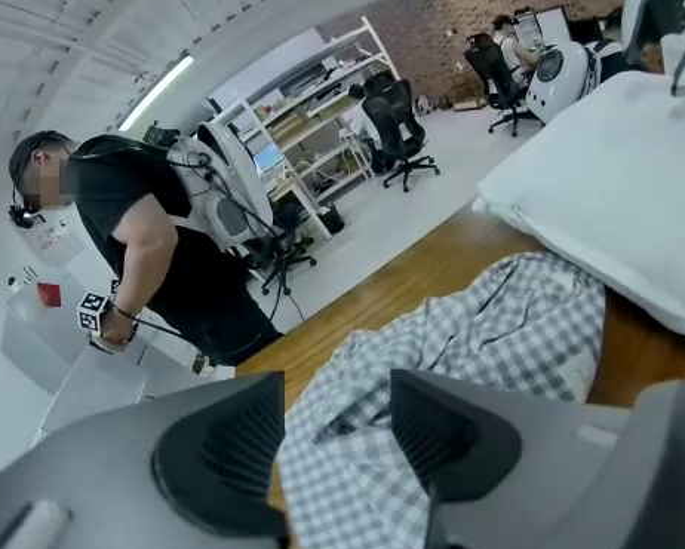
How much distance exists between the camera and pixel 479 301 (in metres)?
0.261

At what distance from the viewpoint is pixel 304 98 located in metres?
2.253

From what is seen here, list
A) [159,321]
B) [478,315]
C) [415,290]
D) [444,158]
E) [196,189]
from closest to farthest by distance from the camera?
1. [478,315]
2. [415,290]
3. [196,189]
4. [159,321]
5. [444,158]

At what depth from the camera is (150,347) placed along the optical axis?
3.779ft

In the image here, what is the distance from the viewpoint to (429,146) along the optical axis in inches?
101.55

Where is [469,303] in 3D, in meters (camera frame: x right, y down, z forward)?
(0.160, 0.038, 0.266)

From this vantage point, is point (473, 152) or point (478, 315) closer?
point (478, 315)

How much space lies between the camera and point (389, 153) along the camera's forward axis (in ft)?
6.130

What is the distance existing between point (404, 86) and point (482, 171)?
3.253 ft

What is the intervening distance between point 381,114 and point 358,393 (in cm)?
210.0

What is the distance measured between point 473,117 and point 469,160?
148.4cm

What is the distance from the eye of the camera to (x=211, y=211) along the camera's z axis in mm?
547

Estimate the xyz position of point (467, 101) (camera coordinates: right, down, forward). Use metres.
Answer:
(2.043, -2.760, 2.811)

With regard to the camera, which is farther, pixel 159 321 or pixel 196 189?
pixel 159 321

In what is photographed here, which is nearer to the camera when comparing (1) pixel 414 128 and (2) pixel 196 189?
(2) pixel 196 189

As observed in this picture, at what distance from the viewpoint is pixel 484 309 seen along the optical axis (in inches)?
10.06

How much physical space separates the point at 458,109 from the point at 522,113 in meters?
1.680

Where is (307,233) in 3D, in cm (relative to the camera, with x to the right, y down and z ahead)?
(-39.3, -46.2, 250.5)

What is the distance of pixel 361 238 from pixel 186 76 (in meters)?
3.098

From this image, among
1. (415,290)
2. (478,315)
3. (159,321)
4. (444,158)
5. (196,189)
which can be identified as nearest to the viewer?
(478,315)

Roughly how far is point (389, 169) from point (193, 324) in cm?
265.8

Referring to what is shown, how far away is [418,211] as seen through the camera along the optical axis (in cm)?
172.8

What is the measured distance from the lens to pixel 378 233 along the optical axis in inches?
71.34
